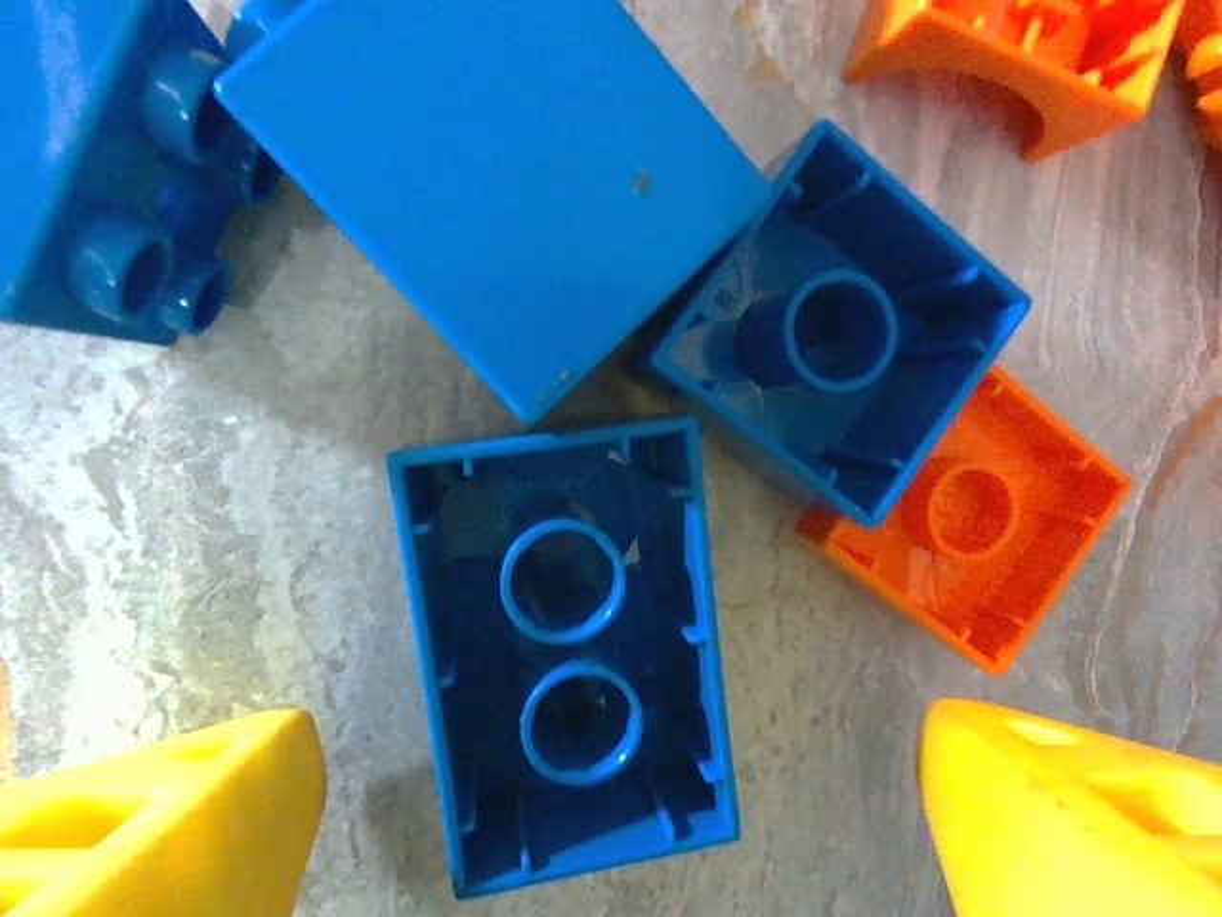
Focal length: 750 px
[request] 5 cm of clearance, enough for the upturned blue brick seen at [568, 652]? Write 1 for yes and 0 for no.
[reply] 1
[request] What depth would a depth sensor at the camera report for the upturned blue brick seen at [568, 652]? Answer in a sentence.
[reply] Along the camera's viewing axis, the upturned blue brick seen at [568, 652] is 8.4 cm out.
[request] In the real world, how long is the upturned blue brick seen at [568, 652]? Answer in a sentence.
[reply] The longest visible dimension of the upturned blue brick seen at [568, 652] is 4.7 cm.
